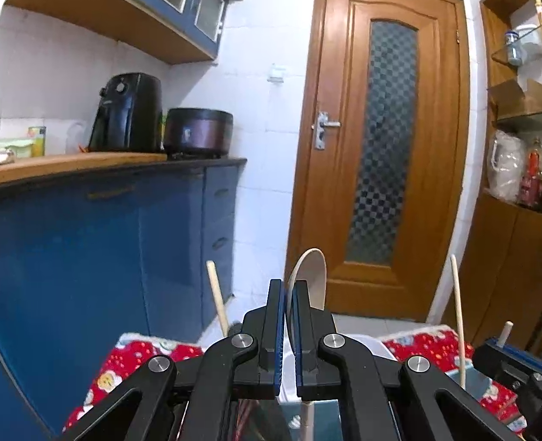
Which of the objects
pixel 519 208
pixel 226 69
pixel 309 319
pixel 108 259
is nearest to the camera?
pixel 309 319

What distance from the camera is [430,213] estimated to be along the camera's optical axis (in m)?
1.210

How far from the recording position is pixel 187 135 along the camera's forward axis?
105.7 cm

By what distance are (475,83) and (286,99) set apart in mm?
1048

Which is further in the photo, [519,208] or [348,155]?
[348,155]

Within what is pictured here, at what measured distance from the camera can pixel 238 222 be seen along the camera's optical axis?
1.456 m

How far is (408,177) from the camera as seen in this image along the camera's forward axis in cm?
119.8

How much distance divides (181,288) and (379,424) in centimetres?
97.5

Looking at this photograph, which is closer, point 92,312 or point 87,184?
point 87,184

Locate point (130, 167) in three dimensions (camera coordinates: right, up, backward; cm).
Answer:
(-33.4, 12.3, -56.8)

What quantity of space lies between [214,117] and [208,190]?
31.8 centimetres

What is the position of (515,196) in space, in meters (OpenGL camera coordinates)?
(1.019, 0.096, -0.777)

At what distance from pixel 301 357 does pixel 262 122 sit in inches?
52.89

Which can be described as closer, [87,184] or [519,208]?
[87,184]

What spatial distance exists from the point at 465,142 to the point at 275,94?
102.3 centimetres

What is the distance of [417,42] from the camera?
3.335 feet

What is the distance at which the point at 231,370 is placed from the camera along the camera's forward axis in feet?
0.216

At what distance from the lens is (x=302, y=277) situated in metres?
0.130

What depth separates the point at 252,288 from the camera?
1.536 meters

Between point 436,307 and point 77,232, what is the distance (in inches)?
65.28

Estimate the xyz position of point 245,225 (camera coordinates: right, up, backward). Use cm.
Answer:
(-13.8, -2.6, -145.1)

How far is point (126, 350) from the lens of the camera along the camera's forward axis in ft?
1.052

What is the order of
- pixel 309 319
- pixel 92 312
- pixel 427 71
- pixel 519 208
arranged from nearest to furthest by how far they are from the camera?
pixel 309 319
pixel 92 312
pixel 519 208
pixel 427 71
